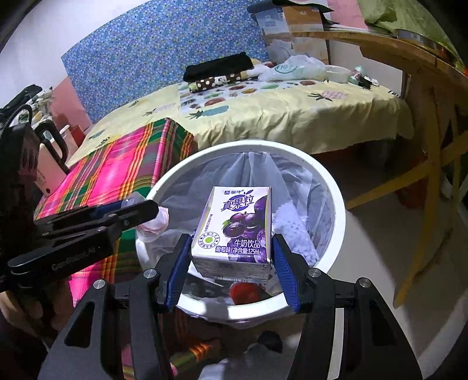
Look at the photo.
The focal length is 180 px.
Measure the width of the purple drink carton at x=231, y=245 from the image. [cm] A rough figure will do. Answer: 5
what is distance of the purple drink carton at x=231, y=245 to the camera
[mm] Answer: 106
